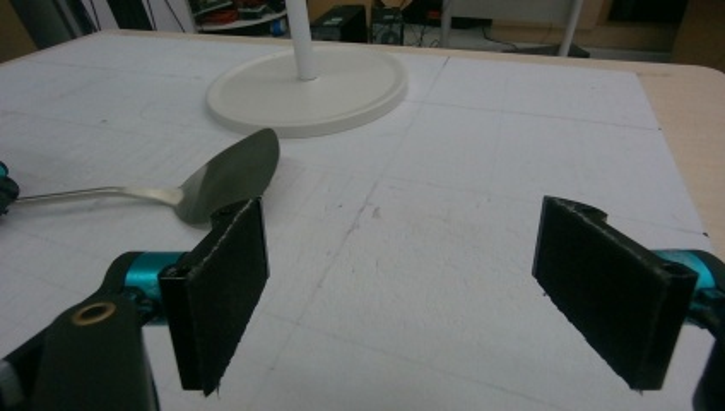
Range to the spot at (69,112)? About 388 mm
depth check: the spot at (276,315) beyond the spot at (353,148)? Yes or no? No
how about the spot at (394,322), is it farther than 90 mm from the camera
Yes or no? Yes
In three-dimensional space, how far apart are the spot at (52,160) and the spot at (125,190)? About 110 mm
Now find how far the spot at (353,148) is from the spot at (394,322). About 161 mm
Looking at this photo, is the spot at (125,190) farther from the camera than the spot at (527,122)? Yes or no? No
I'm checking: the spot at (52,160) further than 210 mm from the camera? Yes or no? Yes
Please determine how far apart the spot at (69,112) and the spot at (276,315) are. About 367 mm
